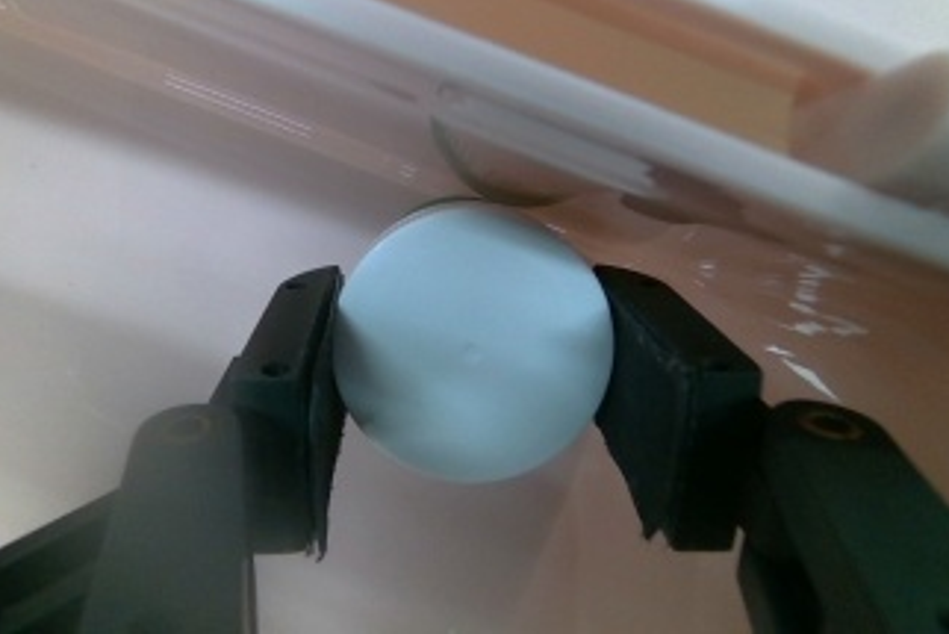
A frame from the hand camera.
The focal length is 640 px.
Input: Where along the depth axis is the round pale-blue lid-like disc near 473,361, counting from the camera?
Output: The camera is separated from the round pale-blue lid-like disc near 473,361 by 8.9 centimetres.
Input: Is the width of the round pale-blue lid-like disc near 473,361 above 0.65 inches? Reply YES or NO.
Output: YES
